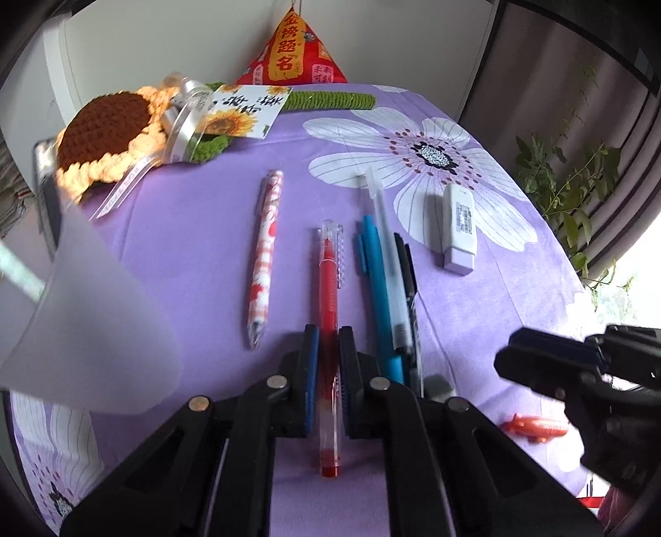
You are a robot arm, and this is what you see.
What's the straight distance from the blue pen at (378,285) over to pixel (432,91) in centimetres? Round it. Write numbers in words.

seventy-two centimetres

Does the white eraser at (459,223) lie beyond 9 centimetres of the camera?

yes

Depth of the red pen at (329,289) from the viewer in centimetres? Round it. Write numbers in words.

fourteen centimetres

